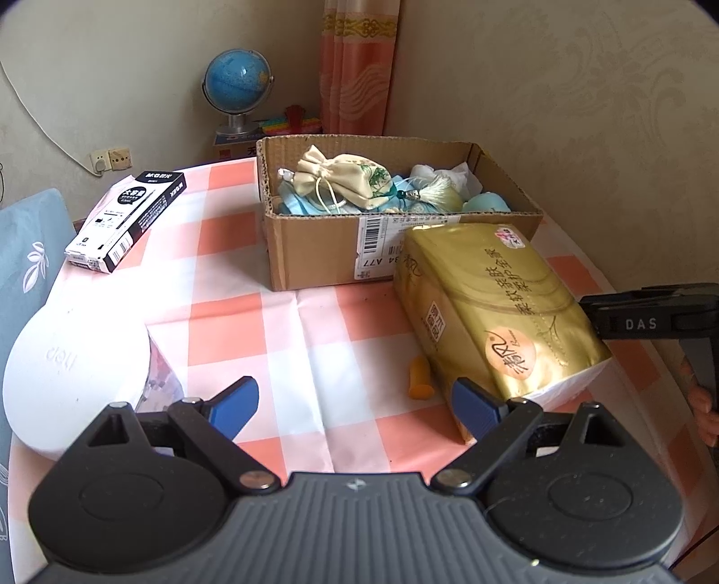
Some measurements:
Question: depth of the globe at pixel [238, 87] relative to the cream drawstring pouch at pixel [345, 178], how much more
Answer: The globe at pixel [238, 87] is farther by 53.8 cm.

Question: Camera-to-white-lidded jar at pixel [75, 369] range?
Answer: Looks like 11.4 cm.

Question: How far is the cardboard box at pixel [315, 252] from me, looking through this camera?
Answer: 22.1 cm from the camera.

Question: Distance of the gold tissue pack at pixel [489, 306] from the lens?
Answer: It's 17.3 cm away.

